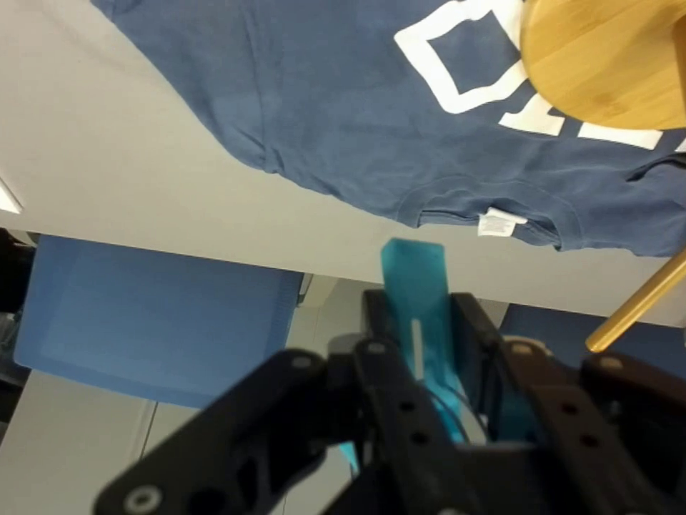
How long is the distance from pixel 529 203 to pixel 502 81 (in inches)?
5.45

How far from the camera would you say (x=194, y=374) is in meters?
0.90

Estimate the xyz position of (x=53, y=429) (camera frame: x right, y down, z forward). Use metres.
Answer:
(-0.913, 0.542, 1.610)

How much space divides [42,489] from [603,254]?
1.74 metres

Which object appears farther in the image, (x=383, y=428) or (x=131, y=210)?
(x=131, y=210)

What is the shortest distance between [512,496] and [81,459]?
182.6cm

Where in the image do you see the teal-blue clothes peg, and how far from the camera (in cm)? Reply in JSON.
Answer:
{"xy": [412, 275], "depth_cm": 17.0}

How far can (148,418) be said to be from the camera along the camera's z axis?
1638 millimetres

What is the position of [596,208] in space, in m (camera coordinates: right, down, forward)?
(0.203, -0.039, 0.431)

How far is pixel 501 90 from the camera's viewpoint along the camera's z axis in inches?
13.30

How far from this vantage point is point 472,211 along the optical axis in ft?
1.52

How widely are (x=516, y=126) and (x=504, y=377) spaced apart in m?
0.28

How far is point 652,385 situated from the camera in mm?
113

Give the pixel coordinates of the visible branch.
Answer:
[644,297]

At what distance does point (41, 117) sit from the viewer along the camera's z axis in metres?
0.45

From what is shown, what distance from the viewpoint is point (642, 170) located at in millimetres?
383

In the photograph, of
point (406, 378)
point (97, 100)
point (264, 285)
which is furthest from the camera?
point (264, 285)

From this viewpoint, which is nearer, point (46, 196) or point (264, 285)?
point (46, 196)

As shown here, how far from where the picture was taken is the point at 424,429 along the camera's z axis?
0.303 feet
